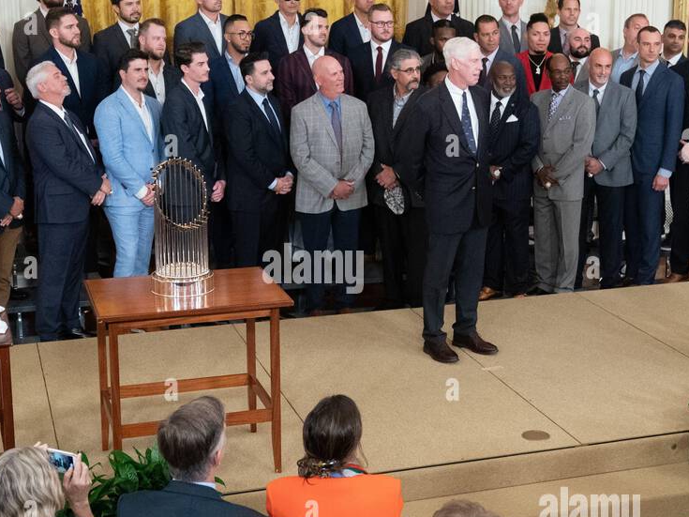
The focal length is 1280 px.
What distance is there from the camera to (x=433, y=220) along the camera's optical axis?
23.4 ft

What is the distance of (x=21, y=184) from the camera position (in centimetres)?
794

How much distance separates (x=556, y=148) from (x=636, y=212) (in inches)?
36.6

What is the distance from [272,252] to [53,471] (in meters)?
4.91

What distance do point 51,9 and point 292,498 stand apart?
5.36 m

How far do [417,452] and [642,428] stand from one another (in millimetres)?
1163

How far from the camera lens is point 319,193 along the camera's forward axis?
328 inches

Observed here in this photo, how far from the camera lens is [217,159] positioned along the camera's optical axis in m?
8.46

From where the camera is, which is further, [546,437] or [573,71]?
[573,71]

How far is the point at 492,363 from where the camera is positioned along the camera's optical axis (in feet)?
23.4

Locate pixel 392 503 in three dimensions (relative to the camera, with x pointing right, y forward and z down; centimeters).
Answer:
(15, 390, 75)

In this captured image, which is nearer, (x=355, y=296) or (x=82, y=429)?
(x=82, y=429)

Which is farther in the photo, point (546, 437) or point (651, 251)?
point (651, 251)

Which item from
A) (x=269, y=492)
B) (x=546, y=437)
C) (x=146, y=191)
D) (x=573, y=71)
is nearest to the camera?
(x=269, y=492)

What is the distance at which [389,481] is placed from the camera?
3940 millimetres

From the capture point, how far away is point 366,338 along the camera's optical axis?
754 cm

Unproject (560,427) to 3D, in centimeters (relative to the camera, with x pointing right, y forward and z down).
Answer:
(105, 624, 82)

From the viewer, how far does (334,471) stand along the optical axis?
13.0 feet

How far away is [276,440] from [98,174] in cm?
275

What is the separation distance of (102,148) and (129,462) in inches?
128

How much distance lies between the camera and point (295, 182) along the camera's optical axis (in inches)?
341

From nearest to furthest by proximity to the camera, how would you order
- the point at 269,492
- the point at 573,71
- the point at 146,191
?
the point at 269,492, the point at 146,191, the point at 573,71

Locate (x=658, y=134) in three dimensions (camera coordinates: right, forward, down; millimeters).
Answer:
(2218, 9164, -872)
